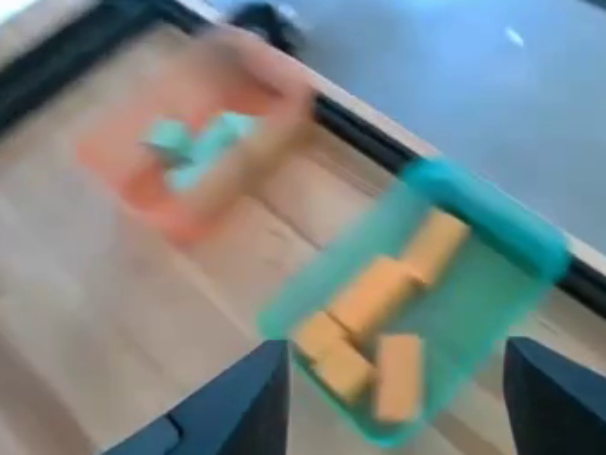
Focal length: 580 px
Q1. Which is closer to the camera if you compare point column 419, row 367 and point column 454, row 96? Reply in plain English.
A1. That's point column 419, row 367.

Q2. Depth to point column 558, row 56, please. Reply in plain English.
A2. Approximately 181 centimetres.

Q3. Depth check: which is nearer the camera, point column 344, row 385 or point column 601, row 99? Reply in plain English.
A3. The nearer one is point column 344, row 385.

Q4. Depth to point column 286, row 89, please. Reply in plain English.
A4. Roughly 55 centimetres from the viewpoint.

